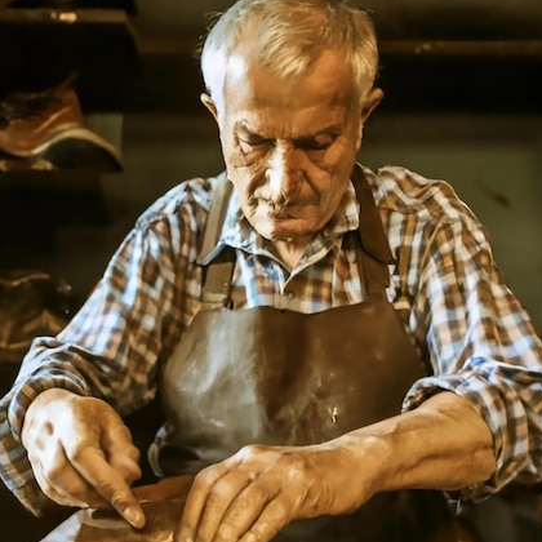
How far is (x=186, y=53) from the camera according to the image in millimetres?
1752

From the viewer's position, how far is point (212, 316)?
1318mm

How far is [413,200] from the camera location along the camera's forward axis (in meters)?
1.38

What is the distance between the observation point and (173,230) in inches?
54.5

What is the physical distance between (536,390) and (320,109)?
448 millimetres

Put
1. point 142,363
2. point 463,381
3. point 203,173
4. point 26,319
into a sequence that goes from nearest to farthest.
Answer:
point 463,381 < point 142,363 < point 26,319 < point 203,173

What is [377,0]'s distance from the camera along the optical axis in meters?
2.01

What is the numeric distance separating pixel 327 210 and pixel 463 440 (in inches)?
15.3

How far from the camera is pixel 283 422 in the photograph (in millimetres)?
1239

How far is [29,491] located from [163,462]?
0.23m

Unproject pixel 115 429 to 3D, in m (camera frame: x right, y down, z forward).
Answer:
(-0.18, 0.18, 1.01)

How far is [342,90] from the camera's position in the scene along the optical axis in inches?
46.3

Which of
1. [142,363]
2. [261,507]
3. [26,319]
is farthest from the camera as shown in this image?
[26,319]

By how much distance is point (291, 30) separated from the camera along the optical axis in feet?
3.78

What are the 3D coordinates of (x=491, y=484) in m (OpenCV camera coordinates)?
(0.28, 0.27, 1.12)

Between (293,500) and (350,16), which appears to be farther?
(350,16)

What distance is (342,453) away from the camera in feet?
3.13

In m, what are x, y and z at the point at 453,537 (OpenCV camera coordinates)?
(0.27, 0.40, 1.33)

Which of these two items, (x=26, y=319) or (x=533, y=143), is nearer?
(x=26, y=319)

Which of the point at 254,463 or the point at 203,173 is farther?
the point at 203,173

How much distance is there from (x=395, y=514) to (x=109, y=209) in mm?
1034

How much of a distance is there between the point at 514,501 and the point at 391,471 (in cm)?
99

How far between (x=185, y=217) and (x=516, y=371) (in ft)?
1.88
